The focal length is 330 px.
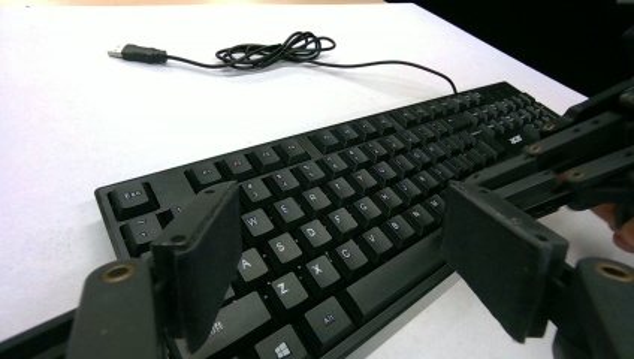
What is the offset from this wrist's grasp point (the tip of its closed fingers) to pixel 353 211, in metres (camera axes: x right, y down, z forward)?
(0.011, 0.011, 0.071)

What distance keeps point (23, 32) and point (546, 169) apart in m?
0.392

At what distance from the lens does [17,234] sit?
151 millimetres

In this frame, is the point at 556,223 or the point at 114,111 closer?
the point at 114,111

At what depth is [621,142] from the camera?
0.548ft

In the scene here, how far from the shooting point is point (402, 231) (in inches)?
7.08

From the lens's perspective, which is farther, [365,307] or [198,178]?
[198,178]

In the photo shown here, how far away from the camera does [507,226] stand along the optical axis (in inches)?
2.97

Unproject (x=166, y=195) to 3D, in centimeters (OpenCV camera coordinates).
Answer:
(-7.6, 0.8, 16.3)

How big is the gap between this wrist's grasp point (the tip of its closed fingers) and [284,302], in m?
0.056

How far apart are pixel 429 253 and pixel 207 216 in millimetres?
135

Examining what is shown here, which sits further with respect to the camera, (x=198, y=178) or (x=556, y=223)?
(x=556, y=223)

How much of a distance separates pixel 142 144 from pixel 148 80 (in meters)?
0.080

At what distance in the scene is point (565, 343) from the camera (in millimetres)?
63

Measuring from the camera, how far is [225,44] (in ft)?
1.085

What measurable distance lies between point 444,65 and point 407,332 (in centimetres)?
37.0

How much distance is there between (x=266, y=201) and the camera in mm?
173

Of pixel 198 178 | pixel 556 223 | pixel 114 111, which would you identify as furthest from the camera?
pixel 556 223

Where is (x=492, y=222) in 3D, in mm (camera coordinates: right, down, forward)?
(43, 10, 80)

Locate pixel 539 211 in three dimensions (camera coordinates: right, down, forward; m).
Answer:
(0.114, 0.016, 0.166)

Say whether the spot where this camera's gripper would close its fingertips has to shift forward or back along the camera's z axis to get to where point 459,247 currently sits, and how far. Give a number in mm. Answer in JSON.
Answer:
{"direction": "back", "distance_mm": 18}

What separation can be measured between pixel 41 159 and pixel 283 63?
0.218 metres

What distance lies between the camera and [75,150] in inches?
7.62

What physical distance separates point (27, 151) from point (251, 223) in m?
0.141

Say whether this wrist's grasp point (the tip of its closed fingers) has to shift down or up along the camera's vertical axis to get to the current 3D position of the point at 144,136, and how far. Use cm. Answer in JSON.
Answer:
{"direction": "up", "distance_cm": 3.6}

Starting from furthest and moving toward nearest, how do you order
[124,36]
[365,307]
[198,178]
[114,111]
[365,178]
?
1. [124,36]
2. [114,111]
3. [365,178]
4. [198,178]
5. [365,307]

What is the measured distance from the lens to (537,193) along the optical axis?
0.160 metres
